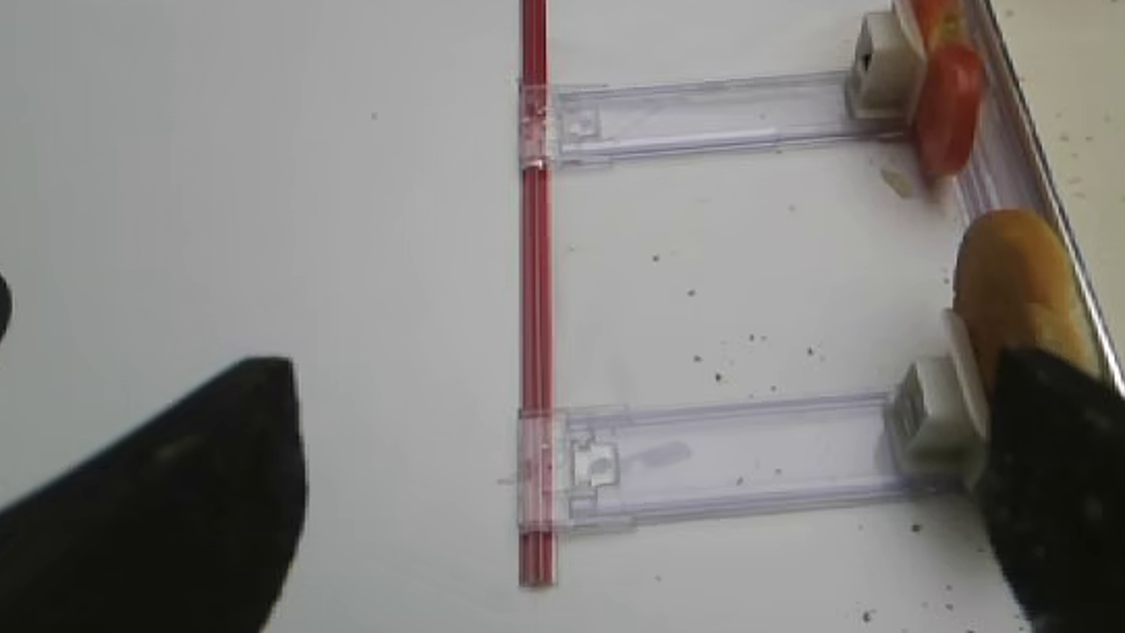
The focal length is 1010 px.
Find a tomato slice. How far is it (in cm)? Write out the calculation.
Pixel: (953, 81)
Opposite edges: (933, 178), (961, 43)
Size in pixels = √((961 - 933)² + (178 - 43)²) = 138 px
Real size ≈ 4.8 cm
Depth = focal length × real size / size in pixels = 1010 × 4.8 / 138 = 35.1 cm
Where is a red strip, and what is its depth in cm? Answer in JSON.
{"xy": [538, 310], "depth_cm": 36.4}
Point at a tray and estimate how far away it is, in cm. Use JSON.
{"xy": [1115, 38], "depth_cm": 41.8}
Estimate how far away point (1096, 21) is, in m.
0.424
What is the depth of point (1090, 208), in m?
0.375
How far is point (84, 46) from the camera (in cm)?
44.3
